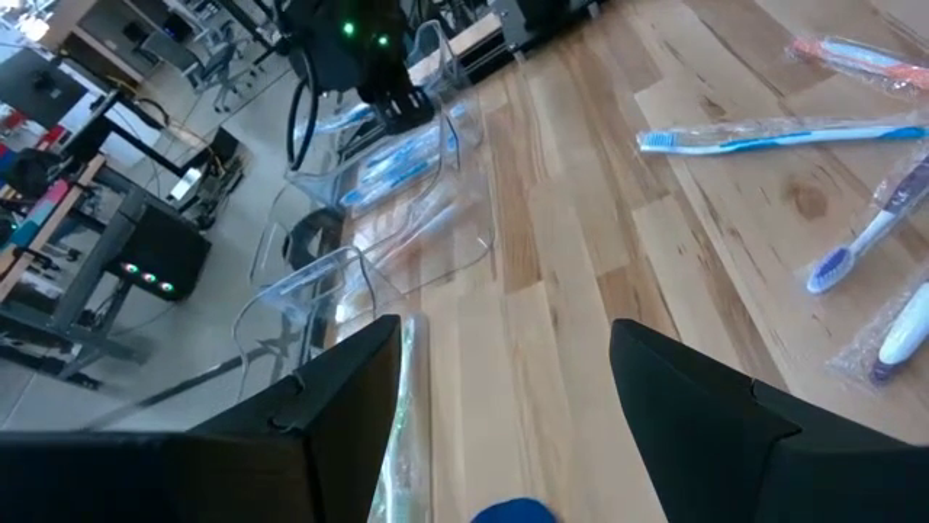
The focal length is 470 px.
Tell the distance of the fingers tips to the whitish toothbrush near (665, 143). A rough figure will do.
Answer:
About 37 cm from the whitish toothbrush near (665, 143).
